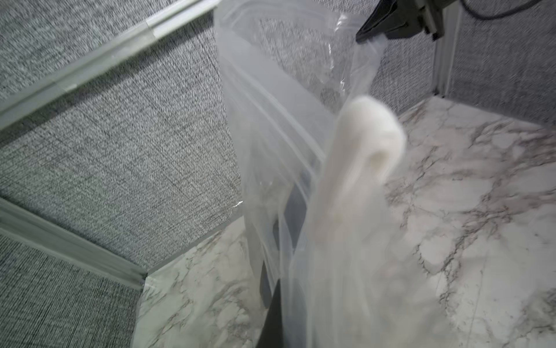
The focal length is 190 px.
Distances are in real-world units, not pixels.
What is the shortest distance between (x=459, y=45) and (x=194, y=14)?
2.314 ft

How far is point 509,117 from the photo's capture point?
466 mm

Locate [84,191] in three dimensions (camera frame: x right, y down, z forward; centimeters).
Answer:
(-49.7, 3.2, 48.3)

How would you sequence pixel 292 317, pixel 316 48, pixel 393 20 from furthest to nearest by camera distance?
pixel 316 48 > pixel 393 20 > pixel 292 317

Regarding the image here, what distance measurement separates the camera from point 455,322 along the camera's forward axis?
29.3 cm

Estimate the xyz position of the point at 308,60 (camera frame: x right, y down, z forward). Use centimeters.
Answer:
(6.2, -27.8, 49.5)

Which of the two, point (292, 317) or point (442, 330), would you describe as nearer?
point (292, 317)

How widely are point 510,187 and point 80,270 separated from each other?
3.360 ft

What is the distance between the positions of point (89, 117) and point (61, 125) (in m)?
0.055

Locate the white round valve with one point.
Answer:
(370, 135)

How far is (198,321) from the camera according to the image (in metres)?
0.443

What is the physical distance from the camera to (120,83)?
0.400 metres

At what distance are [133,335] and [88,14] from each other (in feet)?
2.130

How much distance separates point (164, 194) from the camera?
1.833 feet

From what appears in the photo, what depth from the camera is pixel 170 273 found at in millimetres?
560

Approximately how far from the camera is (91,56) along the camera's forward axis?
0.356m

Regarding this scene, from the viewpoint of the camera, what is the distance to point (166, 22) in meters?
0.351

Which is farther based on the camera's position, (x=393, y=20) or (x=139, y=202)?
(x=139, y=202)
